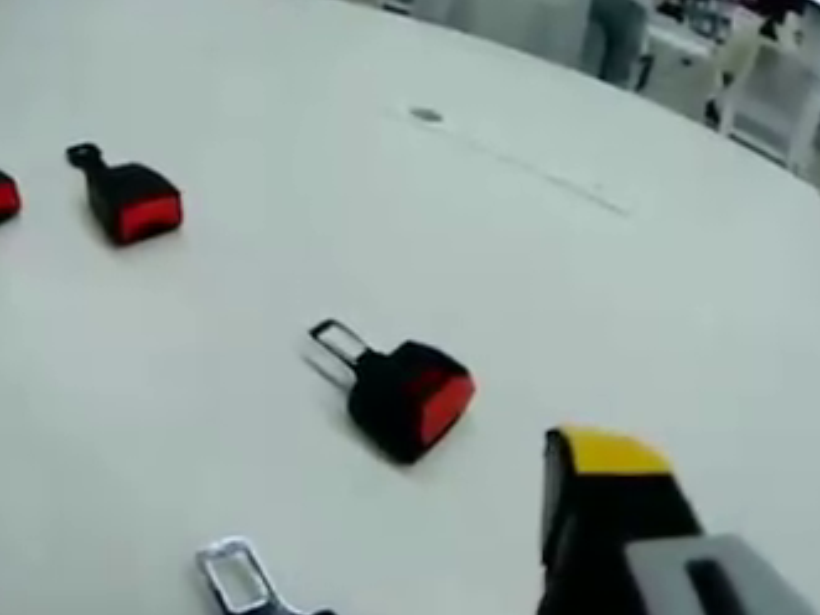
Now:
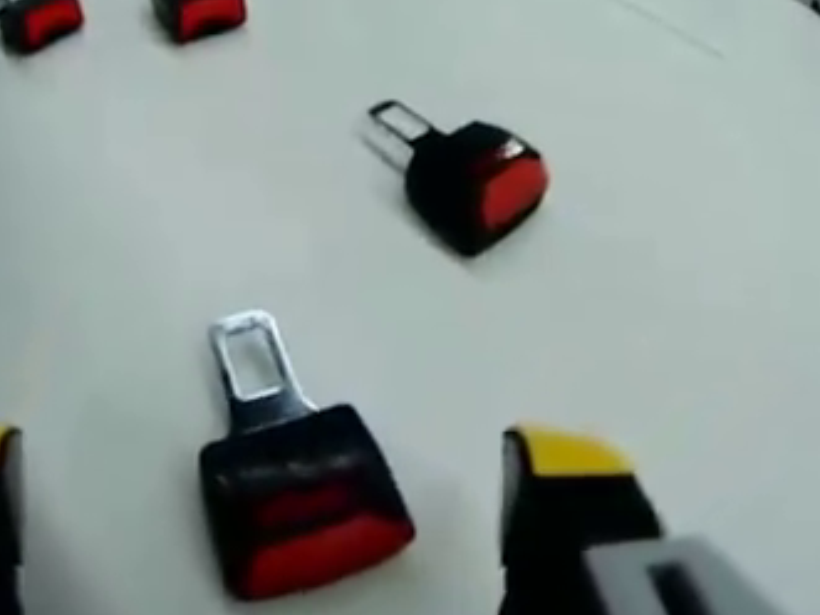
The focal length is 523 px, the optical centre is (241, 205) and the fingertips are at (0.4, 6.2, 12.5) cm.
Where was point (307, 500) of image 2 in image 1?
out of view
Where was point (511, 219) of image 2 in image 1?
[444, 428]
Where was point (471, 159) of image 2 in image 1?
[410, 381]
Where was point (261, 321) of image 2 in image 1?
[241, 545]
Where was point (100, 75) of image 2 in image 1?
[43, 274]
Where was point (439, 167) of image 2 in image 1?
[380, 393]
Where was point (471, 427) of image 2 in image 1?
[425, 611]
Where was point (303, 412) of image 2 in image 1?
out of view
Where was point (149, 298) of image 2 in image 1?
[130, 525]
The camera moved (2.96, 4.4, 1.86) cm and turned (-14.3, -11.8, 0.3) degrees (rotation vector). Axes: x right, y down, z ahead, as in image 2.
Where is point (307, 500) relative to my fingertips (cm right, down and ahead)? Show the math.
Same point in image 1: out of view, so can't triangulate
Depth by eye ≈ 10.7 cm
Right of the camera ≈ 1.5 cm
Down from the camera ≈ 6.8 cm
Offset = (right, down, depth) − fingertips = (1.5, 6.8, 10.7) − (0.4, 6.2, 12.5) = (1.1, 0.6, -1.8) cm
Between the fingers? yes
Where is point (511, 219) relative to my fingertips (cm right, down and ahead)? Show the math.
Same point in image 1: (444, 428)
Lens distortion: too large to triangulate
Depth by eye ≈ 18.6 cm
Right of the camera ≈ 10.6 cm
Down from the camera ≈ 0.5 cm
Offset = (right, down, depth) − fingertips = (10.6, 0.5, 18.6) − (0.4, 6.2, 12.5) = (10.2, -5.7, 6.1) cm
Between the fingers? no
